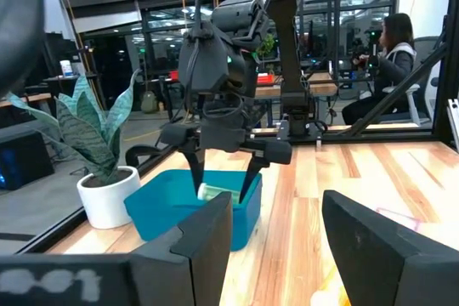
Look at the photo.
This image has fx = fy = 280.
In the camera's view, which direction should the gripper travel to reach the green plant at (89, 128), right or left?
Left
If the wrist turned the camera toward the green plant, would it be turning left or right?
Left
